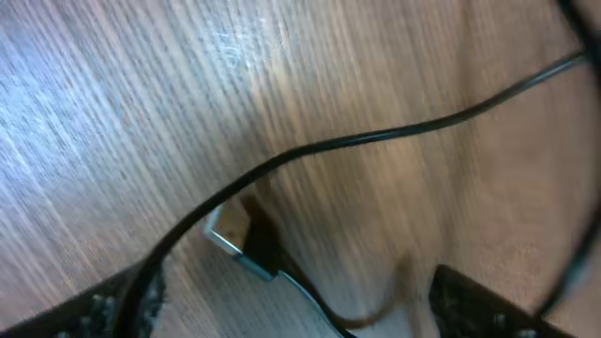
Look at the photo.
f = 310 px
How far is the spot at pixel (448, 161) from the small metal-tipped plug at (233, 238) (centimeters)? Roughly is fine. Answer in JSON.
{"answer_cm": 8}
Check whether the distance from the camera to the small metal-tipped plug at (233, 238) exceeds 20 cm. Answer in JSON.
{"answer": false}
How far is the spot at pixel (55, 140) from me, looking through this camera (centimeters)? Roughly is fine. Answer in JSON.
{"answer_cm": 10}
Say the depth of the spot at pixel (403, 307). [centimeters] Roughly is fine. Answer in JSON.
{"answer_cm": 12}
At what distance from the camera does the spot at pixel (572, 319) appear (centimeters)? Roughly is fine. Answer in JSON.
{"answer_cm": 14}
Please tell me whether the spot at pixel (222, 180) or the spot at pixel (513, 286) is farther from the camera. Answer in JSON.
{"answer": "spot at pixel (513, 286)"}
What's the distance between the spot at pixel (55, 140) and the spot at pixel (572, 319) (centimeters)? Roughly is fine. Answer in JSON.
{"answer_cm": 22}
